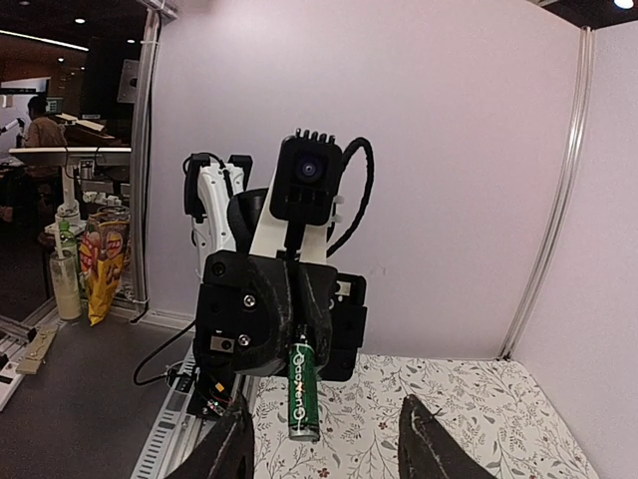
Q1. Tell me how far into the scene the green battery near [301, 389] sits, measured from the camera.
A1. 10.6 centimetres.

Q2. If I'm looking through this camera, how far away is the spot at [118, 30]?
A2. 289.0 centimetres.

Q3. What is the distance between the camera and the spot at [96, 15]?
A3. 276.0 centimetres.

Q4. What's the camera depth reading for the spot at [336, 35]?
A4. 61.7 centimetres.

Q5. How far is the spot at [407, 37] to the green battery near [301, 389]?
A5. 72.5 centimetres.

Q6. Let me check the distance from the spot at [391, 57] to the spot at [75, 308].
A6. 93.1 centimetres.

